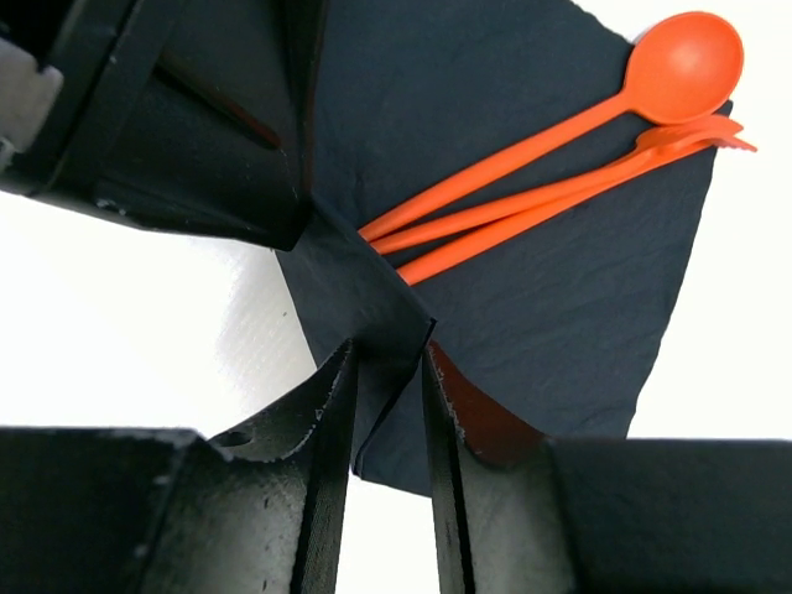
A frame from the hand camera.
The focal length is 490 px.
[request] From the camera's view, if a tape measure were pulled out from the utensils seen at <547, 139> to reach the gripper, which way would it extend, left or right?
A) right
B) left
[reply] B
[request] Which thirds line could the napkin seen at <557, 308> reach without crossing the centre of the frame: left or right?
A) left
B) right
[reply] B
